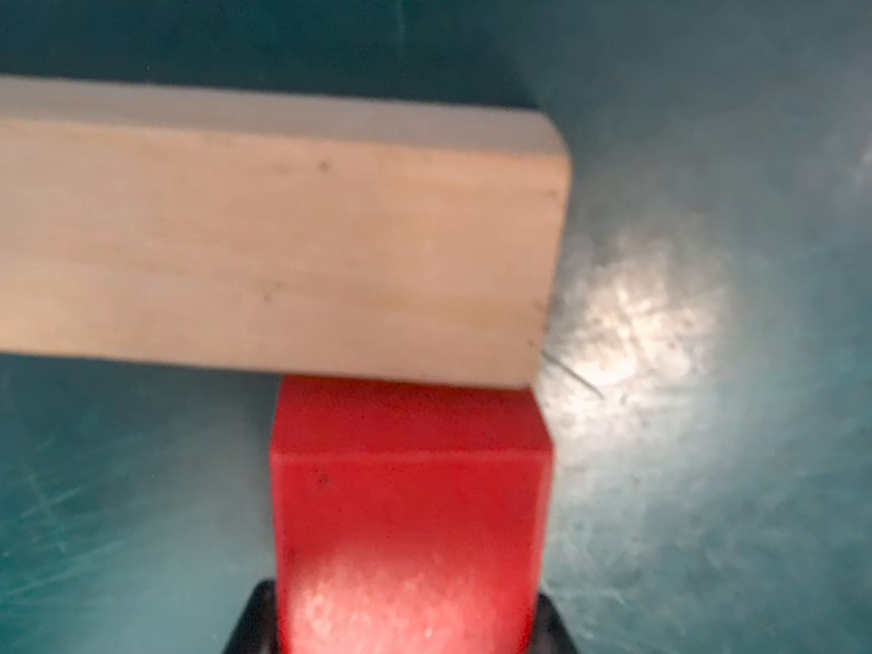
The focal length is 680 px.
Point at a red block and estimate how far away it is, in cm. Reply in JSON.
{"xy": [408, 473], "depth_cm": 7.0}
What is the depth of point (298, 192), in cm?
6.4
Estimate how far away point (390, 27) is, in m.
0.074
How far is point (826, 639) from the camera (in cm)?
10.5
